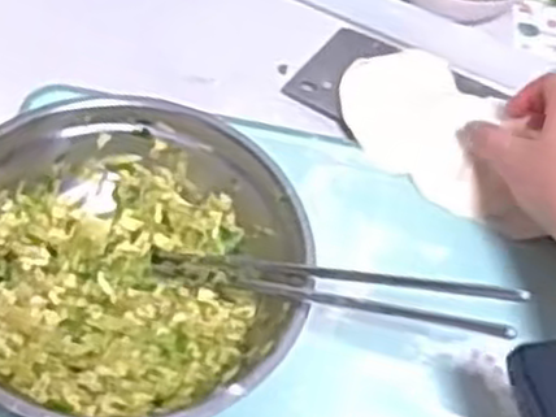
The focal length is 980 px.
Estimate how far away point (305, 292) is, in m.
0.484
